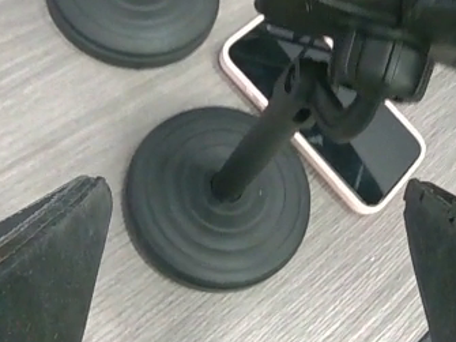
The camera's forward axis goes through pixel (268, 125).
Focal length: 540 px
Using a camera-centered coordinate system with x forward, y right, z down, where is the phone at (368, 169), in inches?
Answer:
(14.1, 2.6, 1.2)
